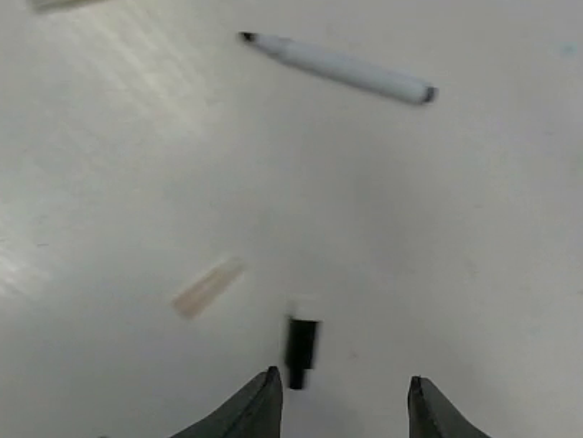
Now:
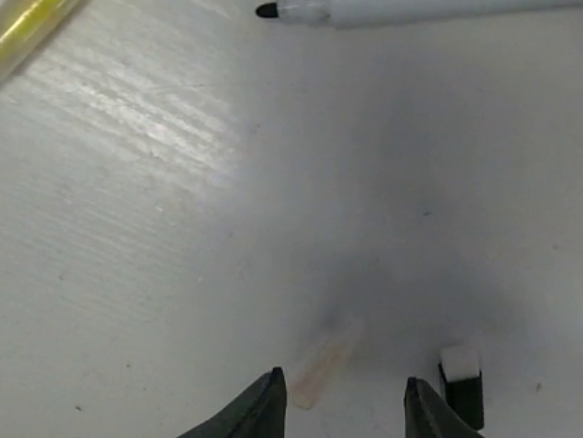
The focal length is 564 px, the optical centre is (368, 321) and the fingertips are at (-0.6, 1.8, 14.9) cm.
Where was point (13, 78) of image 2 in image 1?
[66, 8]
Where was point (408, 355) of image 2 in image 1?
[273, 296]
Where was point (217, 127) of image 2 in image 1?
[189, 91]
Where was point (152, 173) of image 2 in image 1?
[133, 102]
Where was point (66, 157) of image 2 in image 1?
[75, 68]
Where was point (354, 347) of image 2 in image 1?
[236, 278]
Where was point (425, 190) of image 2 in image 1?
[307, 178]
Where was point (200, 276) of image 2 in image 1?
[137, 187]
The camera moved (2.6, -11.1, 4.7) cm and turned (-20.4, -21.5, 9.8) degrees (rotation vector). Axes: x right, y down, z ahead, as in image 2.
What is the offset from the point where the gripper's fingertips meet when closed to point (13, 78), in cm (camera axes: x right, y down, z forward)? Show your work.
In image 1: (66, 8)
Lens distortion: small
Corrected for the turn = (66, 8) rotated by (20.4, 21.5, -9.8) degrees = (187, -196)
Shift in y = -196 - 78 = -274 px
Pixels from centre = -196 - 321 = -517 px
Depth = (focal length · move down - pixels from centre · move ahead) / shift = (564 · (-11.1) - (-517) · 4.7) / (-274) = (-6260.4 - (-2429.9)) / (-274) = -3830.5 / (-274) = 14.0 cm
Right of the camera = (x - centre x) · depth / focal length = (13 - 368) · 14.0 / 564 = -8.8 cm
Down from the camera = (y - centre y) · depth / focal length = (78 - 321) · 14.0 / 564 = -6.0 cm
From the fingertips = (right, down, depth) - fingertips = (-8.8, -6.0, 14.0) - (-0.6, 1.8, 14.9) = (-8.2, -7.8, -0.9) cm
Between the fingers? no
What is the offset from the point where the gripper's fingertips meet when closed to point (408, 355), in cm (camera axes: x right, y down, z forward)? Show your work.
In image 1: (273, 296)
Lens distortion: small
Corrected for the turn = (273, 296) rotated by (20.4, 21.5, -9.8) degrees = (468, 79)
Shift in y = 79 - 355 = -276 px
Pixels from centre = 79 - 321 = -242 px
Depth = (focal length · move down - pixels from centre · move ahead) / shift = (564 · (-11.1) - (-242) · 4.7) / (-276) = (-6260.4 - (-1137.4)) / (-276) = -5123 / (-276) = 18.6 cm
Right of the camera = (x - centre x) · depth / focal length = (408 - 368) · 18.6 / 564 = 1.3 cm
Down from the camera = (y - centre y) · depth / focal length = (355 - 321) · 18.6 / 564 = 1.1 cm
From the fingertips = (right, down, depth) - fingertips = (1.3, 1.1, 18.6) - (-0.6, 1.8, 14.9) = (1.9, -0.7, 3.7) cm
Between the fingers? no
